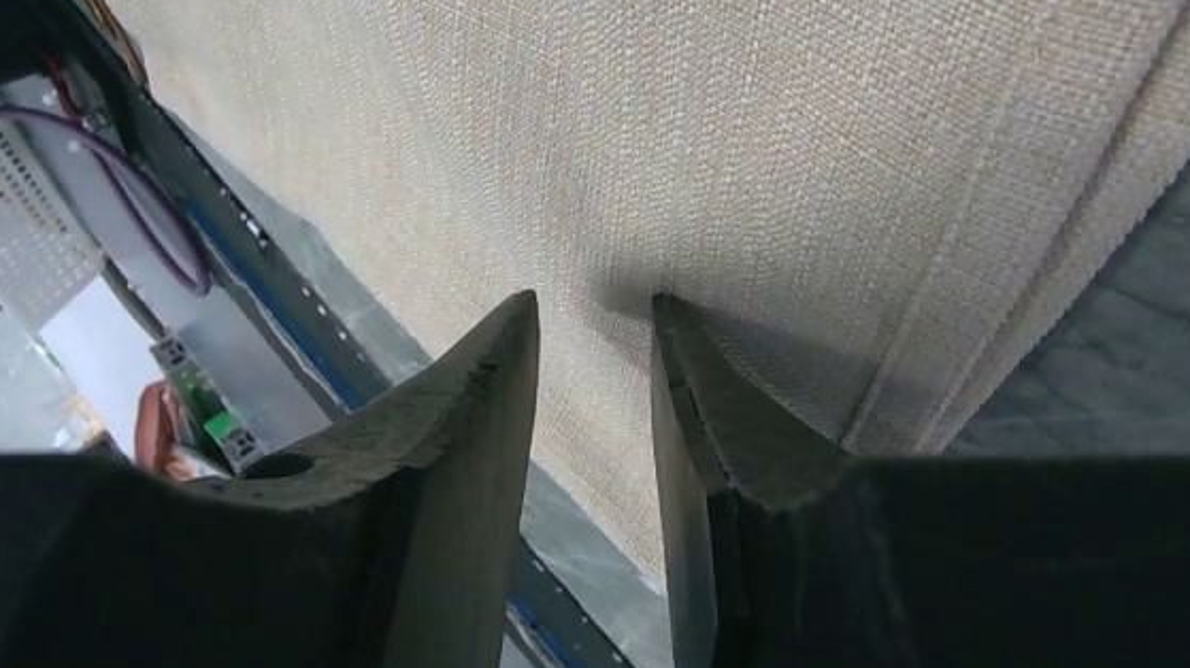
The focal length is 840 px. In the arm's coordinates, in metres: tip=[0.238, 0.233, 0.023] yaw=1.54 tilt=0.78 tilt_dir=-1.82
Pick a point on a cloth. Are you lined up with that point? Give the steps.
Cloth: pixel (824, 24)
Spot straight below the gripper: (618, 296)
Offset right in the image ~ 0.029 m
Offset up in the image ~ 0.065 m
Image right, in the arm's axes = (cos(yaw), sin(yaw)) = (cos(1.54), sin(1.54)) = (0.031, 1.000)
Image up, in the arm's axes = (-sin(yaw), cos(yaw)) = (-1.000, 0.031)
Move = offset right * image right + offset up * image up = 0.029 * (0.031, 1.000) + 0.065 * (-1.000, 0.031) = (-0.064, 0.031) m
Goal = tip + move = (0.238, 0.233) + (-0.064, 0.031) = (0.174, 0.264) m
Length of the move = sqrt((-0.064)**2 + 0.031**2) = 0.071 m
Lined up (within 0.02 m)? 0.071 >= 0.02, so no
